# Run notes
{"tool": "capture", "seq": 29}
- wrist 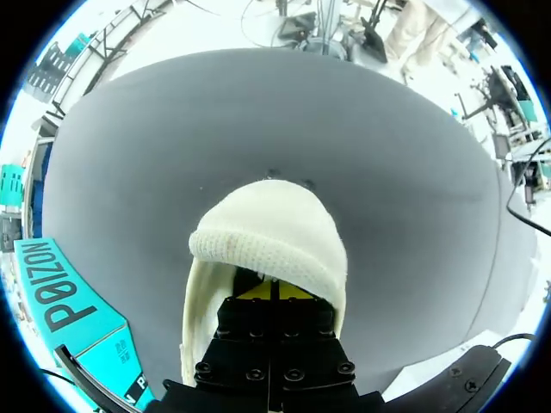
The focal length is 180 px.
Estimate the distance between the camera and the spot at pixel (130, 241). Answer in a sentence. The estimated depth of the spot at pixel (130, 241) from the camera is 6.3 inches.
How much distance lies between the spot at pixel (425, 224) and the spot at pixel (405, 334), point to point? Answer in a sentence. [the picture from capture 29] The direct distance between the spot at pixel (425, 224) and the spot at pixel (405, 334) works out to 5.4 inches.
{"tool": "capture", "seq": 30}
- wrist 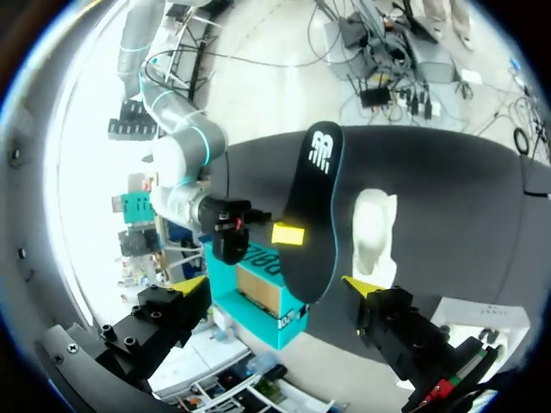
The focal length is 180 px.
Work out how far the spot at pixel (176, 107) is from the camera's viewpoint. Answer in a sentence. The spot at pixel (176, 107) lies at roughly 12.9 inches from the camera.
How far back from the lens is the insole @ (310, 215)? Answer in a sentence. The z-distance from the camera to the insole @ (310, 215) is 9.2 inches.
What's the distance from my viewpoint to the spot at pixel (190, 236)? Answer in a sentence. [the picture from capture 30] The distance from the camera to the spot at pixel (190, 236) is 104.4 inches.
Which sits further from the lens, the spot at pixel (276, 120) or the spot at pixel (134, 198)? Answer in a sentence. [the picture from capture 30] Of the spot at pixel (134, 198) and the spot at pixel (276, 120), the one sitting further away is the spot at pixel (134, 198).
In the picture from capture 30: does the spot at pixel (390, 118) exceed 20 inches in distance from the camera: Yes.
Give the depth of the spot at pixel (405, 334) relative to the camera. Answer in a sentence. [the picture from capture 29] Measured from the camera, the spot at pixel (405, 334) is 5.6 inches away.
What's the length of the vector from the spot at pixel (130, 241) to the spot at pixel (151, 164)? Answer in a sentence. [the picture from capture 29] The spot at pixel (151, 164) lies at a distance from the spot at pixel (130, 241) of about 3.7 inches.
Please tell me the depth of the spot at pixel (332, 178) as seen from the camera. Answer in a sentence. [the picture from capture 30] The spot at pixel (332, 178) is at a depth of 8.5 inches.
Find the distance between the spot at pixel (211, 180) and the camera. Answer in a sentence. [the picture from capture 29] The range from the camera to the spot at pixel (211, 180) is 6.3 inches.
